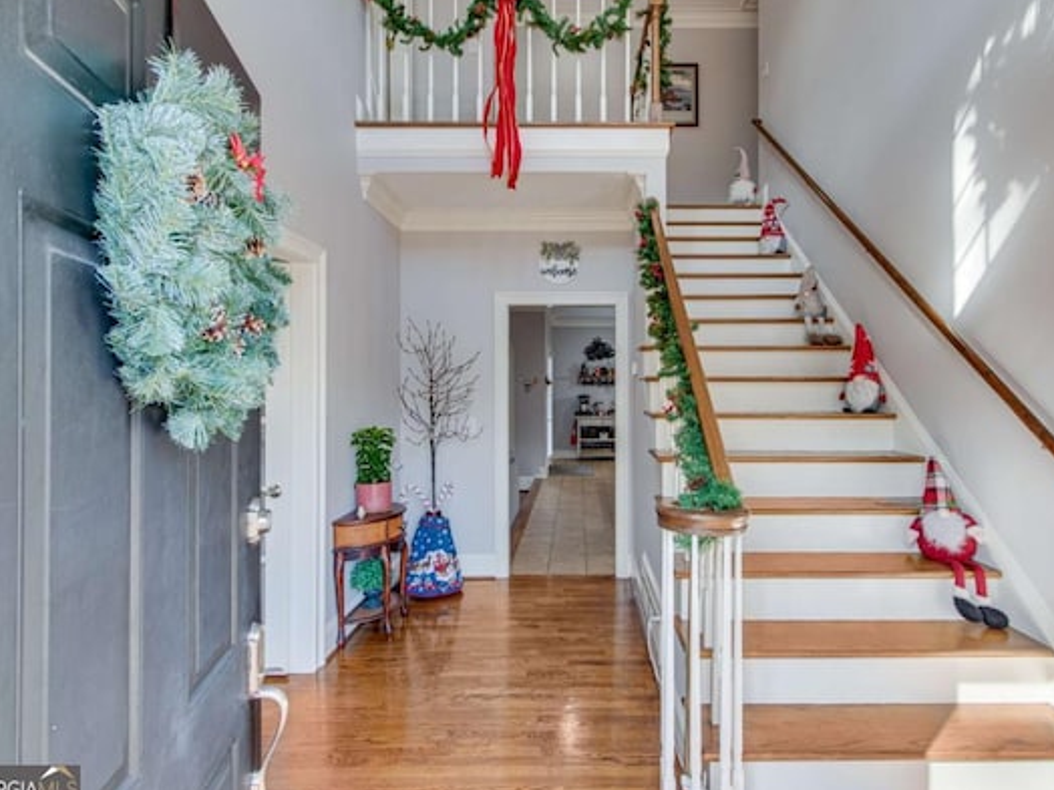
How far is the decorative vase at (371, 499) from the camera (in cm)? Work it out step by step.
Edges: (355, 497), (393, 497)
Actual size ~ 21.2 cm
Size in the image = 393 - 355 = 38 px
Focal length ~ 610 px
Depth = focal length * actual size / size in the image = 610 * 21.2 / 38 = 340.3 cm
